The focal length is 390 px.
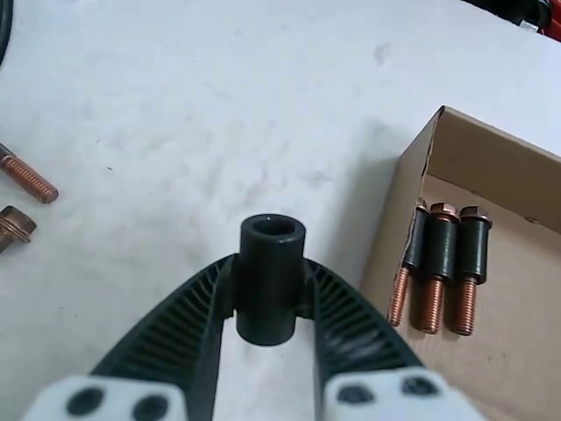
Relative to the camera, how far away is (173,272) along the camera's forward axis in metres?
0.200

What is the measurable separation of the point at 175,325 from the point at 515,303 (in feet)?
0.675

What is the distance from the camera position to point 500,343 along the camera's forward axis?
214 mm

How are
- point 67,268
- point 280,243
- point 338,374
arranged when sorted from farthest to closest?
point 67,268
point 280,243
point 338,374

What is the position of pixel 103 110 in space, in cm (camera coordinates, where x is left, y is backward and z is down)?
(11.1, -23.8, -6.0)

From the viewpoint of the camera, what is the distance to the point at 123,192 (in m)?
0.215

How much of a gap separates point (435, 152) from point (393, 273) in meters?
0.096

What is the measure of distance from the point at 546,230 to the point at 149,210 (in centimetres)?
24.5

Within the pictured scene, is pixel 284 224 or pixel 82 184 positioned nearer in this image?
pixel 284 224

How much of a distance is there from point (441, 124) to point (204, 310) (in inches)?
7.00

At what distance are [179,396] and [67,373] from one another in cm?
12.9

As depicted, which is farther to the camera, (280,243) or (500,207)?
(500,207)

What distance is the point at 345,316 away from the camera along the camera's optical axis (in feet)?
0.331

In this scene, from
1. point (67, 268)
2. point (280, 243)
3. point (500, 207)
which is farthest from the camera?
point (500, 207)

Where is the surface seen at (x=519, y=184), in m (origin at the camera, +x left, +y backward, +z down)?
(-0.137, -0.236, -0.015)

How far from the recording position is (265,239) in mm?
115

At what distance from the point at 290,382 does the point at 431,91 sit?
9.26 inches

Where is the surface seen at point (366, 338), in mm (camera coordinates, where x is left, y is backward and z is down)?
(-18, -93, 30)

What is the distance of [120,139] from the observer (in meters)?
0.231

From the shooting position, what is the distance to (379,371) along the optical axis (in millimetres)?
82

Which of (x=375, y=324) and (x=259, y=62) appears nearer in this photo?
(x=375, y=324)

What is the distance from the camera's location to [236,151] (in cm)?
24.2

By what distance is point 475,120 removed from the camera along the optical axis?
0.712ft
